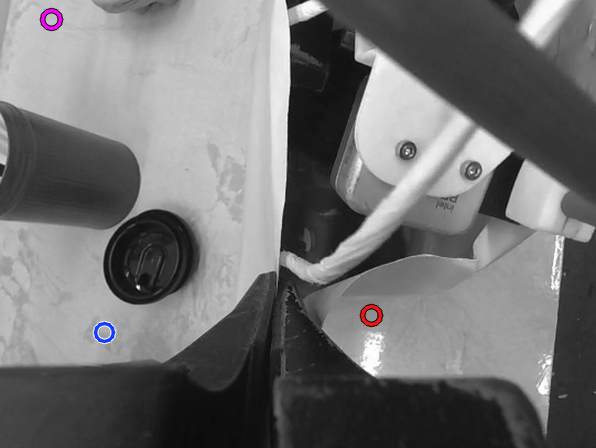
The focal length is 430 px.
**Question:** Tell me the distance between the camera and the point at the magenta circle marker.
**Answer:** 22.2 inches.

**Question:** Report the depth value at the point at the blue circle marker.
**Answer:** 19.1 inches.

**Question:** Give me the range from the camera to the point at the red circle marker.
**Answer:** 15.0 inches.

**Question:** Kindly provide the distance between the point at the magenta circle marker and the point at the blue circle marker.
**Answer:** 16.5 inches.

